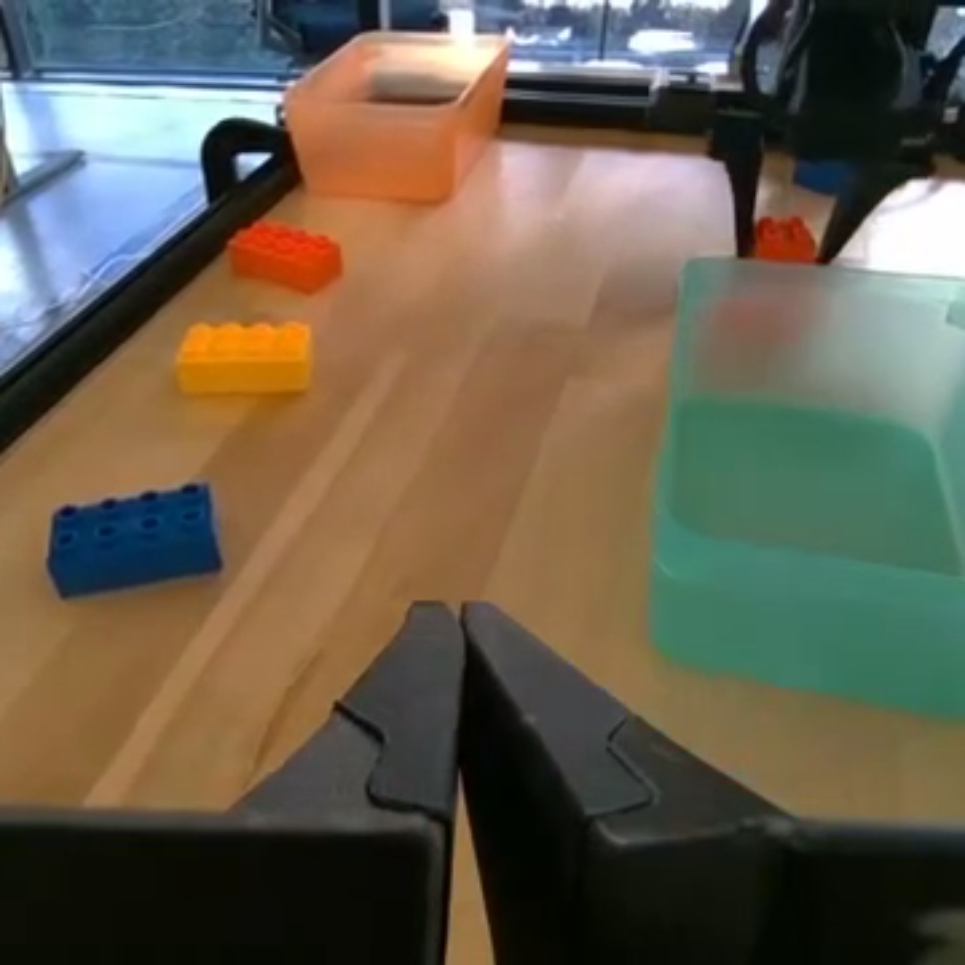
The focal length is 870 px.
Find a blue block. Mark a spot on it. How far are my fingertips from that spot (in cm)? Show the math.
Where the fingertips would meet: pixel (458, 644), depth ≈ 11.0 cm
Blue block: pixel (135, 540), depth ≈ 33.6 cm
Ahead = object depth − fingertip depth = 33.6 − 11.0 = 22.6 cm
Right of the fingertips ≈ -10.4 cm
Down from the fingertips ≈ -0.1 cm
Total distance = √(ahead² + right² + down²) = √(22.6² + (-10.4)² + (-0.1)²) = 24.9 cm
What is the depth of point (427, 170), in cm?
60.2
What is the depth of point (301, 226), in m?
0.595
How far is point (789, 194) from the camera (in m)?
0.595
